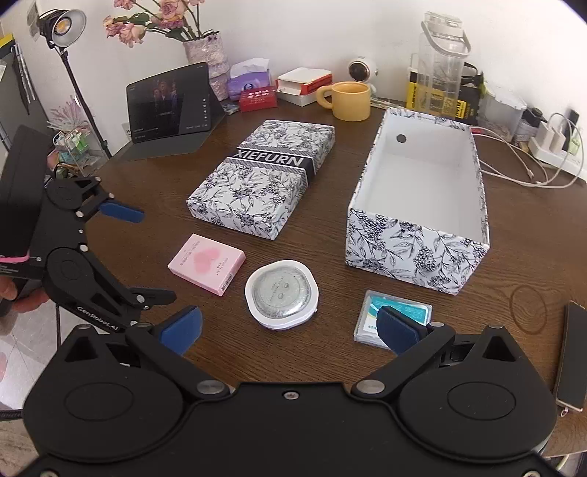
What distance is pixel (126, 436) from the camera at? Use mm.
Its depth is about 35 mm.
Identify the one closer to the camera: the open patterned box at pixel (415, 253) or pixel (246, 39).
The open patterned box at pixel (415, 253), it seems.
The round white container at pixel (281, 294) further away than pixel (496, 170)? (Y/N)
N
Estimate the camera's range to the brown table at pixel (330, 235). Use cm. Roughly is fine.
Maybe 38 cm.
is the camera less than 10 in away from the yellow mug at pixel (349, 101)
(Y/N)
N
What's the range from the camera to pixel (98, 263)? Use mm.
Roughly 172 mm.
